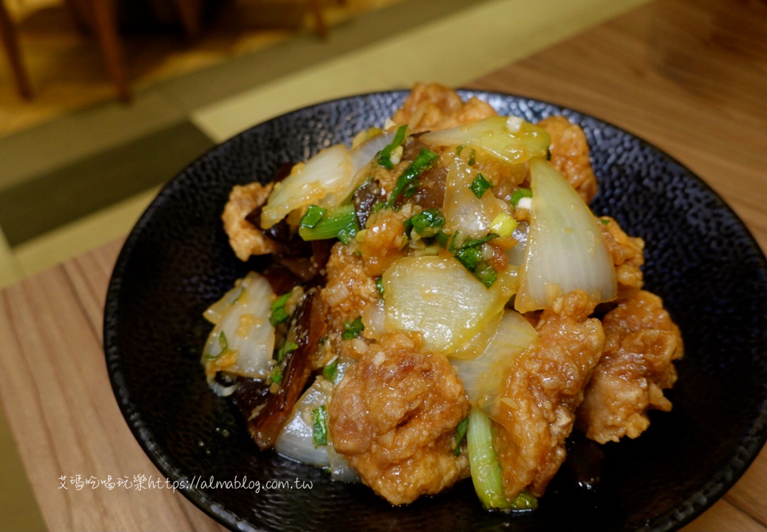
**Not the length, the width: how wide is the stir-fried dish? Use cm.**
About 15.9 centimeters across.

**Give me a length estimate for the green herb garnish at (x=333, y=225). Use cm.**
That's around 2.1 centimeters.

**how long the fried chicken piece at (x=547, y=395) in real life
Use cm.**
That's around 7.1 centimeters.

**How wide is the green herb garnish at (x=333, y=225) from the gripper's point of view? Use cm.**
1.3 centimeters

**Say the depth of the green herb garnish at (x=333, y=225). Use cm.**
Close to 33.2 centimeters.

